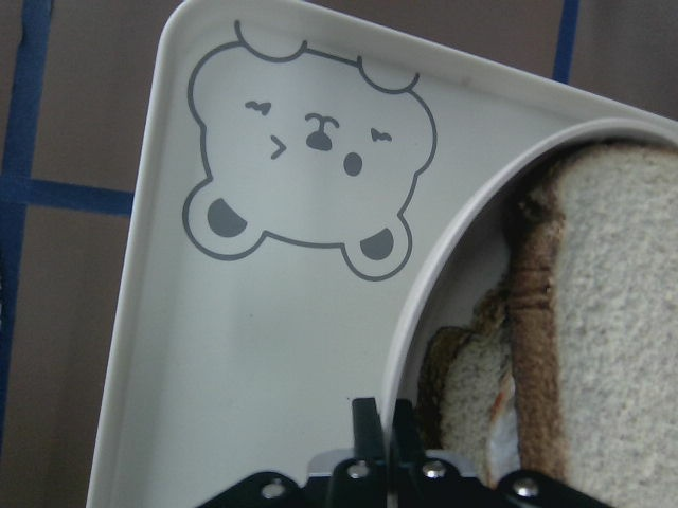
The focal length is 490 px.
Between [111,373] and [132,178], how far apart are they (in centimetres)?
7.8

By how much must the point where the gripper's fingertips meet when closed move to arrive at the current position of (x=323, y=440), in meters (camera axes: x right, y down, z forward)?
(-0.021, 0.027, 0.065)

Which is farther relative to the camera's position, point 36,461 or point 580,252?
point 36,461

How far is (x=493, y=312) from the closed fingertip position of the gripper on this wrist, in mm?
58

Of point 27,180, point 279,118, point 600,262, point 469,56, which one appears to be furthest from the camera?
point 469,56

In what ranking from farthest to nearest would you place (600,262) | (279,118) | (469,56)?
(469,56)
(279,118)
(600,262)

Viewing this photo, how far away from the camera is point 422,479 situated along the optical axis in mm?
110

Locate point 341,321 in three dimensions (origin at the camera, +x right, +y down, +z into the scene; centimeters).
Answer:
(0.0, 3.0, 22.7)

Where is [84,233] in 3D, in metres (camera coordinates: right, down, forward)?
(-0.102, -0.009, 0.194)

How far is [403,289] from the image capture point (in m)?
0.237

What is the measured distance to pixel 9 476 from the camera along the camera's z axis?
0.613 feet

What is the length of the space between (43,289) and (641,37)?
0.333m

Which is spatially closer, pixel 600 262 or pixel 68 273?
pixel 600 262

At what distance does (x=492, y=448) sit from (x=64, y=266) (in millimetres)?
172

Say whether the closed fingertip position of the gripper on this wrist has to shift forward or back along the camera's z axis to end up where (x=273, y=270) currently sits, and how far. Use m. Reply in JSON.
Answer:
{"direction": "forward", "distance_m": 0.056}

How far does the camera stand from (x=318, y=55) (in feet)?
0.725

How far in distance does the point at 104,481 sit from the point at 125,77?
0.527ft

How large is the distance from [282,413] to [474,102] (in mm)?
176

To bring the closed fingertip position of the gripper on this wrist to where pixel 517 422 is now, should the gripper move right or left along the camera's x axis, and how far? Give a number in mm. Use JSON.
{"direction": "right", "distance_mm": 46}

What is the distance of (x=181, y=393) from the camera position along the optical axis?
0.205 m

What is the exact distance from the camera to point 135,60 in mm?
199

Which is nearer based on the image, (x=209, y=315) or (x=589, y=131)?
(x=589, y=131)

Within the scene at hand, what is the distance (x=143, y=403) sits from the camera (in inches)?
7.87

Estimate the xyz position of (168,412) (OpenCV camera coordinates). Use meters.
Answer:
(-0.072, 0.065, 0.203)

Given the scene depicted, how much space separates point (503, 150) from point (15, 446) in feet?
0.828

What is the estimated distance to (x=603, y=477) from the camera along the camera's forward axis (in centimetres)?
15.8

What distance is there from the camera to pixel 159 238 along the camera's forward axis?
201 mm
